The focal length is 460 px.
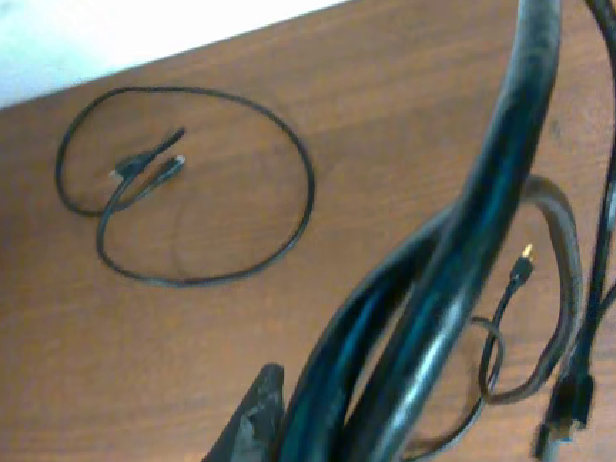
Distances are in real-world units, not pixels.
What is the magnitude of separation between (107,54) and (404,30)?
1.097ft

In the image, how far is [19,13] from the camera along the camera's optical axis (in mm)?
457

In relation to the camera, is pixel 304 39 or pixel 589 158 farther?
pixel 304 39

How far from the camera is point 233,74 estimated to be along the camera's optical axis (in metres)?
0.510

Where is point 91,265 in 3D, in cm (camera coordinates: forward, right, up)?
(48.4, -22.9, -3.7)

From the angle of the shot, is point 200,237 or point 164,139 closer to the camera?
point 200,237

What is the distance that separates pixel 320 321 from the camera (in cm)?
41.2

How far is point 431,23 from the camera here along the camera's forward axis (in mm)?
468

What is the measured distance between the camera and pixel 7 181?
545 millimetres

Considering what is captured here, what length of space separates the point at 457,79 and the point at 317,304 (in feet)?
0.828

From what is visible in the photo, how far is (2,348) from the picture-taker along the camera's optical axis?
0.482 meters

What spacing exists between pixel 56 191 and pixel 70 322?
155 millimetres

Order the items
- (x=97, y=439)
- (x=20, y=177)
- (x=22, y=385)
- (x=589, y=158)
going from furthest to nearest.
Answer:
(x=20, y=177), (x=22, y=385), (x=97, y=439), (x=589, y=158)

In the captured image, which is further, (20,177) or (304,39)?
(20,177)

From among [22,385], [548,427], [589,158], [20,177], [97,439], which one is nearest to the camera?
[548,427]

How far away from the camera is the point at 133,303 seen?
461 mm

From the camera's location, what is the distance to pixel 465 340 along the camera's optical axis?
38.1 centimetres

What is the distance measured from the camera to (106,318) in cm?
46.3

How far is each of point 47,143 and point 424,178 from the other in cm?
44.0

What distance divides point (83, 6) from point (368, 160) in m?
0.328

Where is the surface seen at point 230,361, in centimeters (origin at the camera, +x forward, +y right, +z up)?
(42.1, -7.1, -11.9)

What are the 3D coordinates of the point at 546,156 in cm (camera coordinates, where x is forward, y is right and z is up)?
(40.5, 20.8, 6.5)

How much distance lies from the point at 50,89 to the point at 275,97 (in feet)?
0.975
